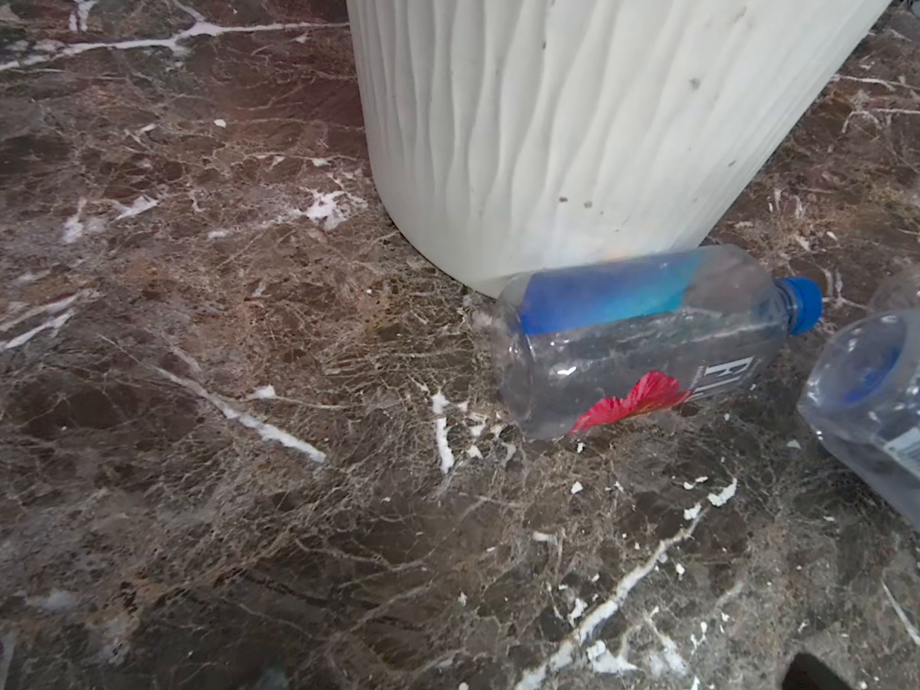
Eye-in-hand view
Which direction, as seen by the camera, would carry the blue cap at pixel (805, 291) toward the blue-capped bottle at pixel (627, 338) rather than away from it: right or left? left
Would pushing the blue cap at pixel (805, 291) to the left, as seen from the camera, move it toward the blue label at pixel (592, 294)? yes
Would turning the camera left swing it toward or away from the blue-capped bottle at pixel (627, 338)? away from
